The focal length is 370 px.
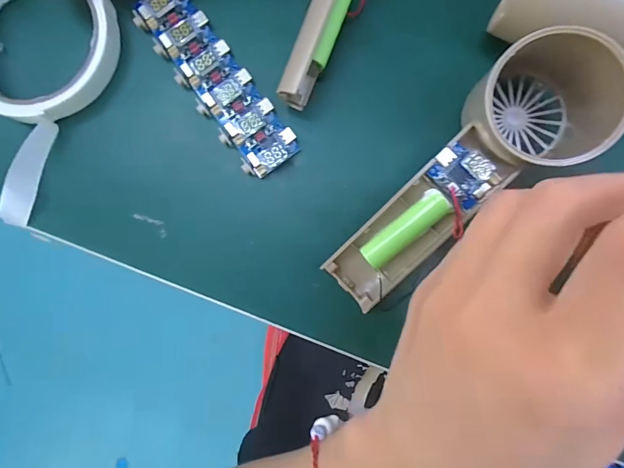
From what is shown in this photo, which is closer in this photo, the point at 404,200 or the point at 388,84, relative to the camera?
the point at 404,200

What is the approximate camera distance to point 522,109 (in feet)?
0.665

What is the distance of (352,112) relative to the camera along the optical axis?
222 millimetres

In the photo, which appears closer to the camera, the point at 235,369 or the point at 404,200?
the point at 404,200

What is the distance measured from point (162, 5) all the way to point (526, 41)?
18.8cm

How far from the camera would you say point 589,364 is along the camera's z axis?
9.5 cm

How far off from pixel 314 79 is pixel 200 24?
0.243 feet

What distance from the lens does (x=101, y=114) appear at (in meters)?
0.230

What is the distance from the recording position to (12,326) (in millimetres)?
880

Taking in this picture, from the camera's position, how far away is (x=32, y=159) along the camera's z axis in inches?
7.97

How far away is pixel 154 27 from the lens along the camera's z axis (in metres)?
0.209

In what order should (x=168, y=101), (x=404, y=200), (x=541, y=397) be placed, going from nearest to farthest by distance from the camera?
(x=541, y=397) → (x=404, y=200) → (x=168, y=101)

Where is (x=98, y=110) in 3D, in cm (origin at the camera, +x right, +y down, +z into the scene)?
(-13.6, -7.9, 22.9)

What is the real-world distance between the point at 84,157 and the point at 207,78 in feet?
0.318

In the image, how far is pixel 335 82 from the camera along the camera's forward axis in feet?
0.703

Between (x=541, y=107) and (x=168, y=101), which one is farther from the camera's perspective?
(x=168, y=101)

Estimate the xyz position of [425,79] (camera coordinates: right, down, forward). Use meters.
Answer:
(0.068, -0.093, 0.218)

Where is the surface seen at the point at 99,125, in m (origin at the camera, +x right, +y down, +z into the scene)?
(-0.136, -0.070, 0.231)

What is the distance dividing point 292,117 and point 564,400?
0.176 metres

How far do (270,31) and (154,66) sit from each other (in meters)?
0.082

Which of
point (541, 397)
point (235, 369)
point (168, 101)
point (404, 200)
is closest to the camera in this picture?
point (541, 397)

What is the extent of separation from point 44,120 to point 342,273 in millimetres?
191

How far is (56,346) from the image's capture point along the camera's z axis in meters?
1.036
